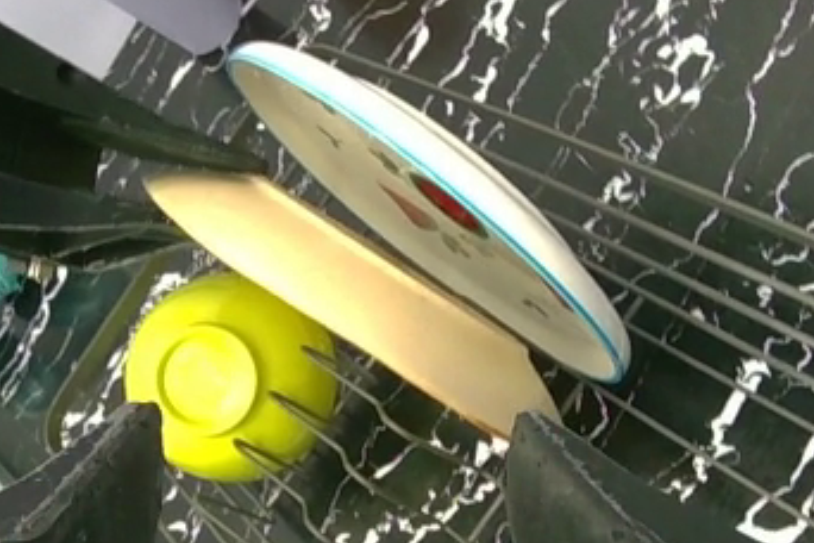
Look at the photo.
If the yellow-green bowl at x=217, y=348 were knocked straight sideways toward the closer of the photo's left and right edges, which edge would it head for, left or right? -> left
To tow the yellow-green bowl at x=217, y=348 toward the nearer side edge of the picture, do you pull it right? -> no
